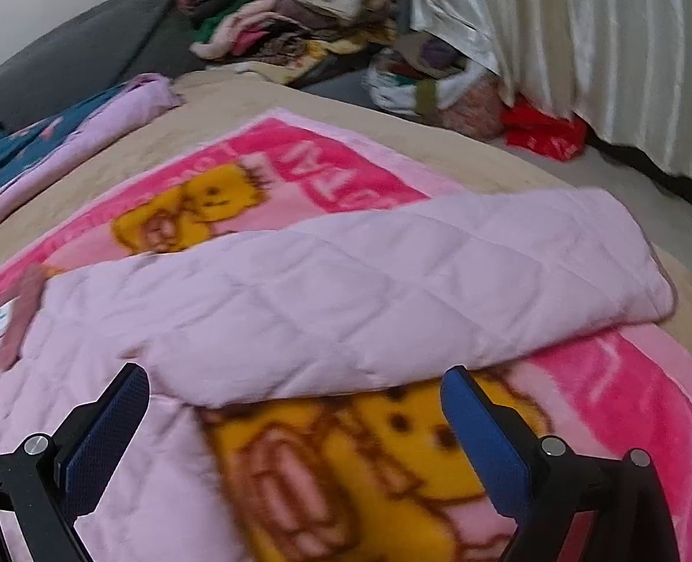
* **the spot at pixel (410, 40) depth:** 125.3 cm
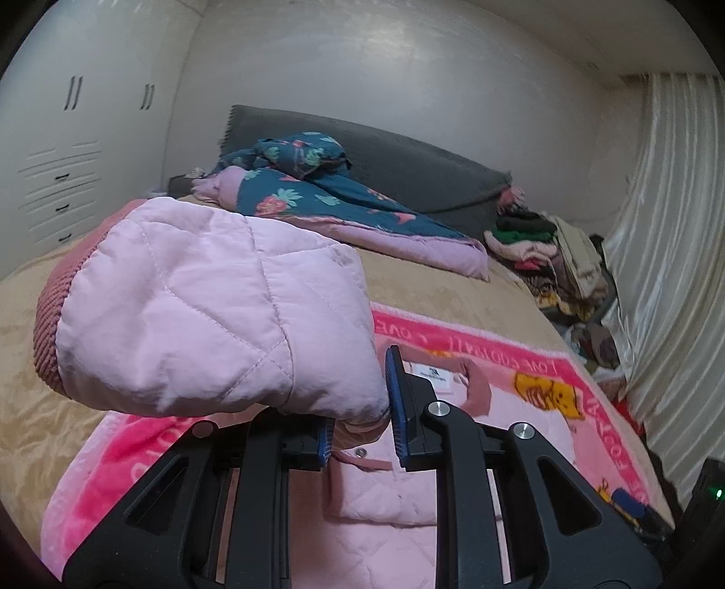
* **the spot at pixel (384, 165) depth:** 178.1 cm
